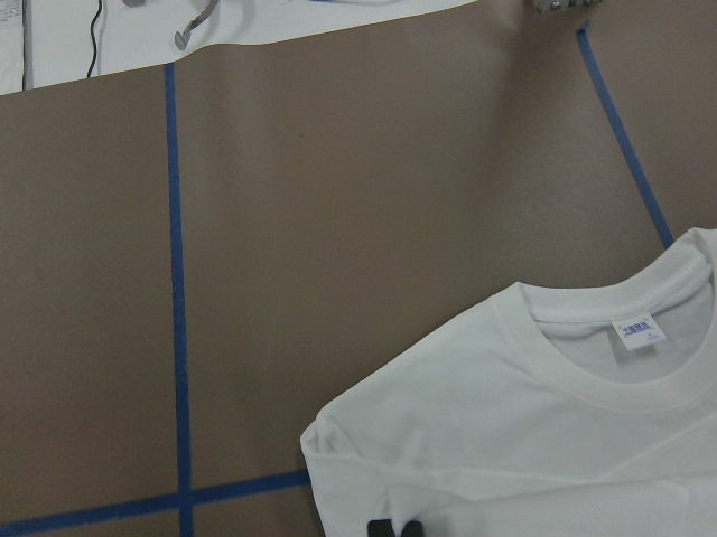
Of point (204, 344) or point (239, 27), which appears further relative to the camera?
point (239, 27)

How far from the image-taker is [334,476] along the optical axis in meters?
0.36

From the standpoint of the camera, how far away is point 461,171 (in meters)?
0.45

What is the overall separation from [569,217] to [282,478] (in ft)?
1.00

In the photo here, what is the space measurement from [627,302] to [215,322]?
0.32m

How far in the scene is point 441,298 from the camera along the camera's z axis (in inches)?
16.27

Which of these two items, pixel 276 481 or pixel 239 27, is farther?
pixel 239 27

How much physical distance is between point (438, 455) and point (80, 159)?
16.31 inches

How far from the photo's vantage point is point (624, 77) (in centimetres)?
47.5

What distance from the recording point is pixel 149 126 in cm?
49.6

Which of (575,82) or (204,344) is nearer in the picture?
(204,344)

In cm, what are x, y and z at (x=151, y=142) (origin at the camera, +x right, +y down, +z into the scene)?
(-19.5, -12.1, 48.9)

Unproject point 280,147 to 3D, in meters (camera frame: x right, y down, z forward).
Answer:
(-0.072, -0.114, 0.476)

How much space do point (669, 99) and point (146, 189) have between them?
47.6cm

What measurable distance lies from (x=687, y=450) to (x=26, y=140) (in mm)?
619

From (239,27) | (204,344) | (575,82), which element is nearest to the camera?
(204,344)

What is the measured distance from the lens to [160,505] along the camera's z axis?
14.70 inches

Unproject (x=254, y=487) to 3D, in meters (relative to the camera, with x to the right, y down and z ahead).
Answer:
(-0.075, 0.155, 0.373)

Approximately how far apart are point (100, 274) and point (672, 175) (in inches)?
19.34

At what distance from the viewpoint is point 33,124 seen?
0.51 m

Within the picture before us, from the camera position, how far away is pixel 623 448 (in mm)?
360

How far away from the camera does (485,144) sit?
0.46 m

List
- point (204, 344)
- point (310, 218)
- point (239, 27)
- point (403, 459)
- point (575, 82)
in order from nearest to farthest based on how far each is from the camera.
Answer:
point (403, 459)
point (204, 344)
point (310, 218)
point (575, 82)
point (239, 27)
